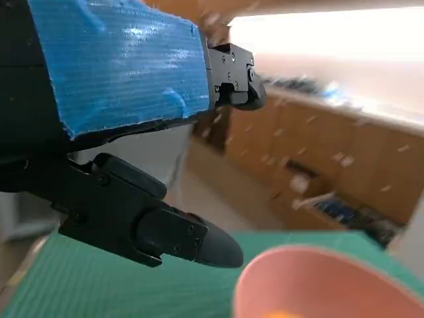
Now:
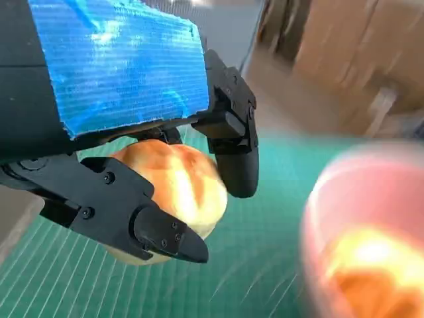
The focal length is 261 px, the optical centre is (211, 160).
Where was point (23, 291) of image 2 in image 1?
out of view
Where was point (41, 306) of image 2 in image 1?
out of view
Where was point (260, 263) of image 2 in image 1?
out of view
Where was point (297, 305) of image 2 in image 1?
out of view
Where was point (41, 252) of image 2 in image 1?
out of view
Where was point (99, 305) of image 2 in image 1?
out of view
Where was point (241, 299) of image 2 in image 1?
out of view
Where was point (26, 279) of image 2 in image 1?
out of view
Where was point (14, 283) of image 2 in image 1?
out of view
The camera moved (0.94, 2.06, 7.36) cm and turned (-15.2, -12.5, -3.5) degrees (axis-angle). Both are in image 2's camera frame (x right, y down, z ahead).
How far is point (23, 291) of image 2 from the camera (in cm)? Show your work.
Same point in image 1: out of view, so can't triangulate
Estimated depth ≈ 19.5 cm
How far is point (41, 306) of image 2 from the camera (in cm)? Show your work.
Same point in image 1: out of view, so can't triangulate
Estimated depth ≈ 18.8 cm
